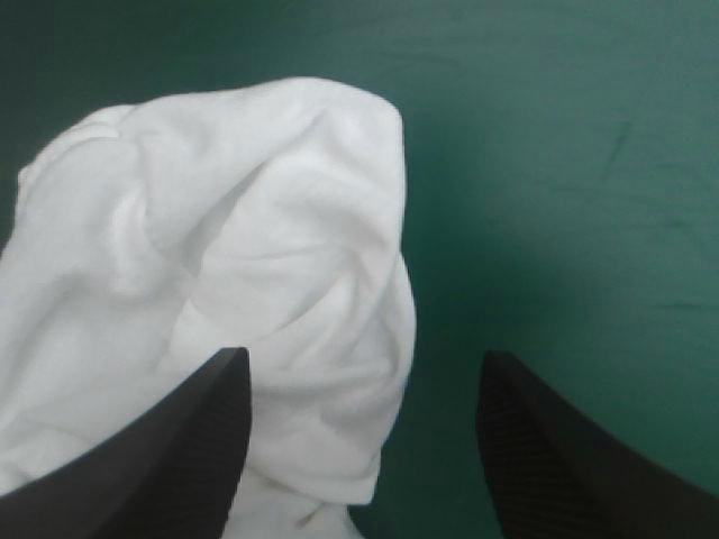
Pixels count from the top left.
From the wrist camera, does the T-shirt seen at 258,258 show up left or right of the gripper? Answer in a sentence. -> Measured against the claw, the T-shirt seen at 258,258 lies left.
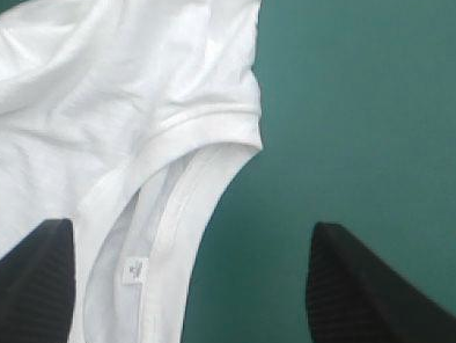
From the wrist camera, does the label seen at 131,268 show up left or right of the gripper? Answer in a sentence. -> Measured against the claw, the label seen at 131,268 lies left.
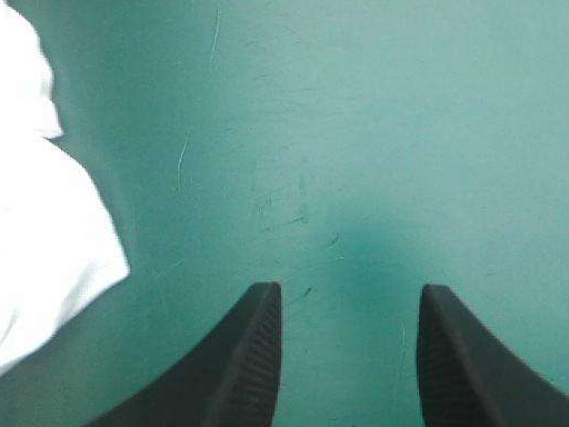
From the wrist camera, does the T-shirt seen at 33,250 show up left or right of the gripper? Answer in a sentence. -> Measured against the claw, the T-shirt seen at 33,250 lies left.
